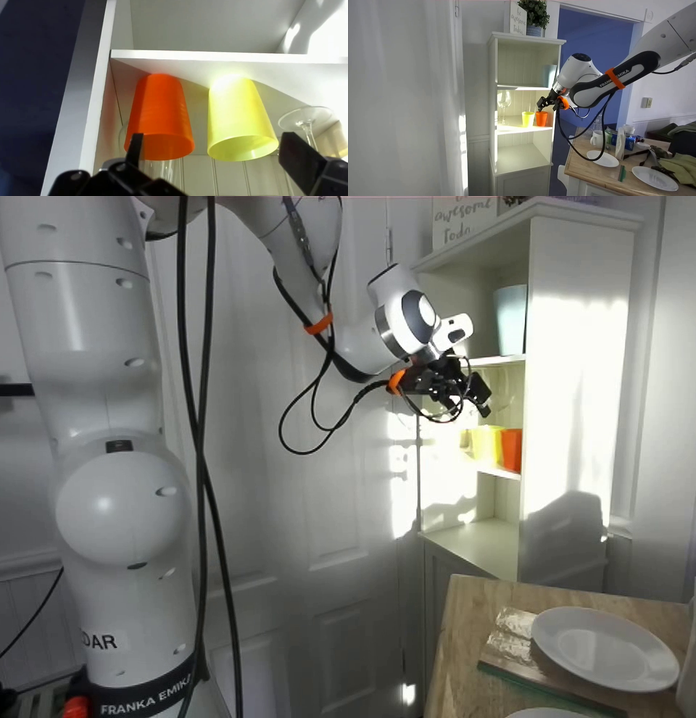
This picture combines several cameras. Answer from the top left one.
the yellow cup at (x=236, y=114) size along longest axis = 9.9 centimeters
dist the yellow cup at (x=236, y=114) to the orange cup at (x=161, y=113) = 8.1 centimeters
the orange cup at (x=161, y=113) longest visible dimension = 10.0 centimeters
